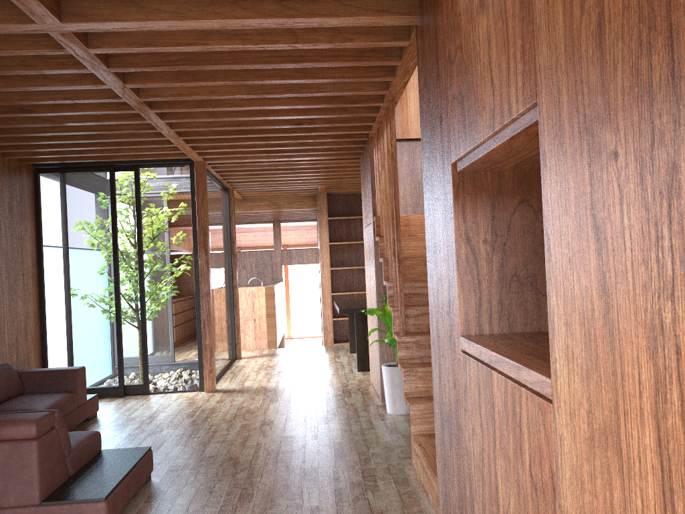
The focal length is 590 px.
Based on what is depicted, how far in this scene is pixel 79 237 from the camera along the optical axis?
5845 millimetres

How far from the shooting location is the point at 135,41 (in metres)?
2.87

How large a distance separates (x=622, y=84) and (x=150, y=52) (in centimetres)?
276

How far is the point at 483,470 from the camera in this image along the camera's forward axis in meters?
1.97

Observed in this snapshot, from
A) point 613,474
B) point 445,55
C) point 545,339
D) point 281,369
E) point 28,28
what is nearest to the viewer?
point 613,474

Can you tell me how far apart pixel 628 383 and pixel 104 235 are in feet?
18.6

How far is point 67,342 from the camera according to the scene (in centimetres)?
583

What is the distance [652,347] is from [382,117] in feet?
12.1

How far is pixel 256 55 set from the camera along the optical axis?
10.5 feet

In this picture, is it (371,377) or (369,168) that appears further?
(371,377)

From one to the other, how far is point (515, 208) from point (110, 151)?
4.23m

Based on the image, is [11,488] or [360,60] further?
[360,60]

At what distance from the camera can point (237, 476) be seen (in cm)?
344

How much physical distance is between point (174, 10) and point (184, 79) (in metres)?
0.88

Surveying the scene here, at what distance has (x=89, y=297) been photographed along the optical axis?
19.2 feet

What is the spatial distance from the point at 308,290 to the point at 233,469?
32.9ft

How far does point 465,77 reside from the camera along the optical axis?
6.42ft

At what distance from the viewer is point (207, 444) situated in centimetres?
410

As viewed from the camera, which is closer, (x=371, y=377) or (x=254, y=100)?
(x=254, y=100)

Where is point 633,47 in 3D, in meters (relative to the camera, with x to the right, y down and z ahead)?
(0.45, -0.34, 0.96)

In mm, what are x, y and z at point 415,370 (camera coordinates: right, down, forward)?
(399, 690, 3721)

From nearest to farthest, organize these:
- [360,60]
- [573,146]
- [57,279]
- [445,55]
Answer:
[573,146]
[445,55]
[360,60]
[57,279]

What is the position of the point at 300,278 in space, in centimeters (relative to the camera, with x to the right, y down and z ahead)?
(-118, 40, 1356)
